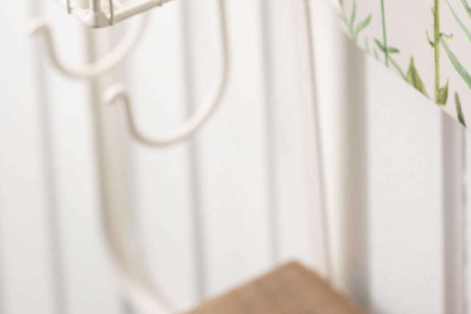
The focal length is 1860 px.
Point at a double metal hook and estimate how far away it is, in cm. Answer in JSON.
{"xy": [123, 91], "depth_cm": 72.1}
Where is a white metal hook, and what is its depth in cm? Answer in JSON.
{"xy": [201, 110], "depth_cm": 77.1}
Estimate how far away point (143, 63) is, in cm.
90.1
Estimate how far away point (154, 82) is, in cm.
89.9
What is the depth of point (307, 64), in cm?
75.0
